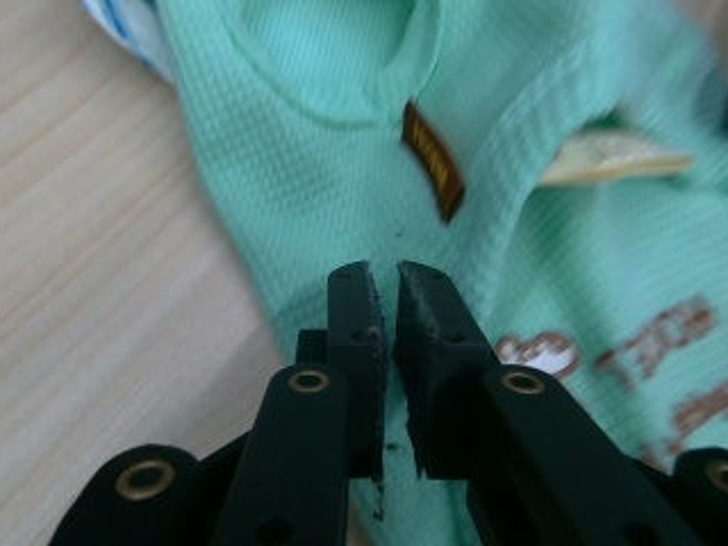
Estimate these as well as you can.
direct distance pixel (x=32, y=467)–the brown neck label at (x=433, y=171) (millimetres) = 108
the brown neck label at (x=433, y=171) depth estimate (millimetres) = 110
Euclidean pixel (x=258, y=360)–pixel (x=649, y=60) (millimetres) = 134
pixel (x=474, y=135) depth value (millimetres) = 113
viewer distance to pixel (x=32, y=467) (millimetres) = 102
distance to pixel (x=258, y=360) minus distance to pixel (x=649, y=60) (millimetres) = -27
